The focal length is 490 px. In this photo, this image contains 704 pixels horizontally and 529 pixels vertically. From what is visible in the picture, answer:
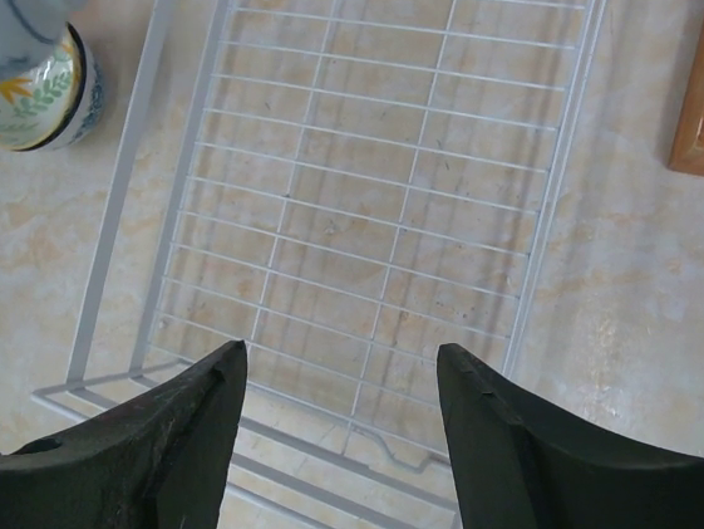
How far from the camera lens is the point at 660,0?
0.33 meters

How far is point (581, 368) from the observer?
12.88 inches

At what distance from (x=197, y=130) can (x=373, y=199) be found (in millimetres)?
172

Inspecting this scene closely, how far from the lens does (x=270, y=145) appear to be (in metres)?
0.41

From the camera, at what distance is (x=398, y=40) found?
0.38 meters

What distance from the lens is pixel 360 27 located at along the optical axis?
15.47 inches

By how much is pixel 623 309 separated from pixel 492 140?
0.15 meters

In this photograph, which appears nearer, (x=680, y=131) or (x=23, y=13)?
(x=23, y=13)

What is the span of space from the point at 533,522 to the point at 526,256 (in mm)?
291

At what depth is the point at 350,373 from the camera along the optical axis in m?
0.37

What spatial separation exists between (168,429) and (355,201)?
12.21 inches

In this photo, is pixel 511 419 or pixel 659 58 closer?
pixel 511 419

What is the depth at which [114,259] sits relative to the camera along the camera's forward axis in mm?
444

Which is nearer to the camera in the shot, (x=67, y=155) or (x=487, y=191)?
(x=487, y=191)

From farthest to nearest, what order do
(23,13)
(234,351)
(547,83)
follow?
1. (547,83)
2. (23,13)
3. (234,351)

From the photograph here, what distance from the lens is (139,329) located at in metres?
0.43

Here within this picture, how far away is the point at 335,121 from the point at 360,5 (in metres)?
0.10

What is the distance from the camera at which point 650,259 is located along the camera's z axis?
0.32 m

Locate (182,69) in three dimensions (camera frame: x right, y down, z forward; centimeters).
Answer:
(-15.0, -17.2, 43.8)

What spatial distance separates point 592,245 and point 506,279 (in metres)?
0.06

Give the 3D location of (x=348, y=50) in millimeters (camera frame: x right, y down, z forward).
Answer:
(-3, -170, 394)

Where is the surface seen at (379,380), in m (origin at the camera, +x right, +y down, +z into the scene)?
(0.021, 0.087, 0.367)

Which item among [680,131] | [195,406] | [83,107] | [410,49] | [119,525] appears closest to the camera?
[119,525]
